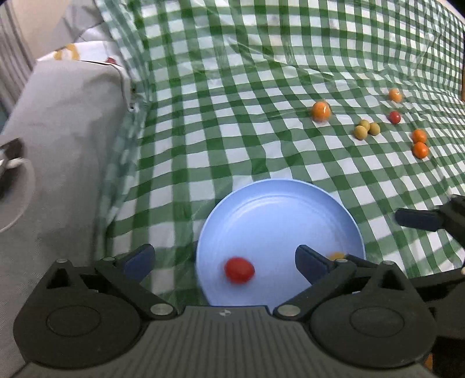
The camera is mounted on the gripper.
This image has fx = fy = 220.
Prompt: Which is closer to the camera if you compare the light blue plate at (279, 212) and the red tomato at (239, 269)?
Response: red tomato

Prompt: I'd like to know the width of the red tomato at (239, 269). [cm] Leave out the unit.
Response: 3

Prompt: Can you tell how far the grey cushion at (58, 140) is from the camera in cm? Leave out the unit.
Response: 20

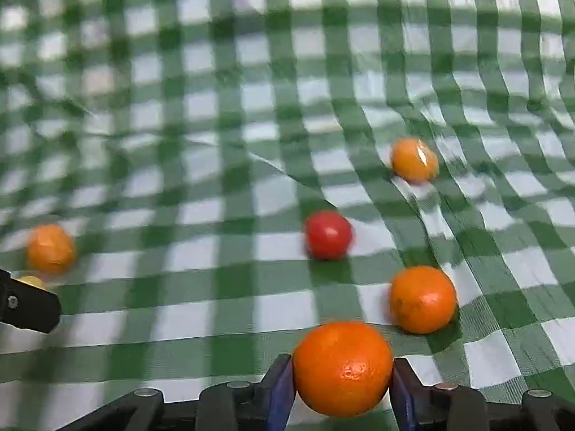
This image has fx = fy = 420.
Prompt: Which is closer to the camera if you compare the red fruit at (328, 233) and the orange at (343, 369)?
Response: orange

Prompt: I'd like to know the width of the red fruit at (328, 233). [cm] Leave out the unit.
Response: 3

